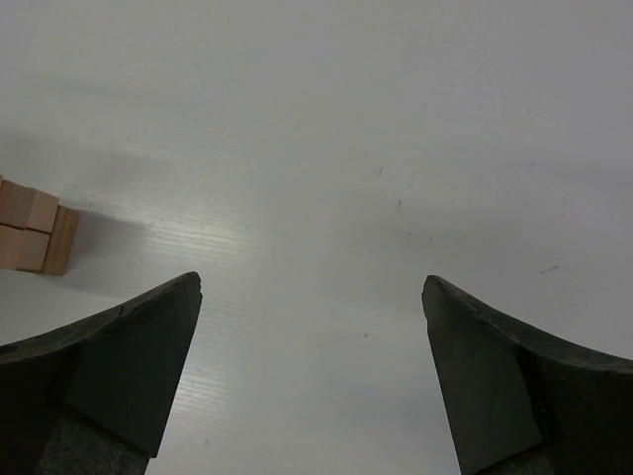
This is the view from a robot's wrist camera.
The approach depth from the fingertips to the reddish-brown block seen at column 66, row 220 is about 14.2 cm.
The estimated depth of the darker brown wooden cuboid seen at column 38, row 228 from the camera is 30.3 cm.
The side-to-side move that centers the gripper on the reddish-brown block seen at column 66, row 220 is 22.1 cm to the left.
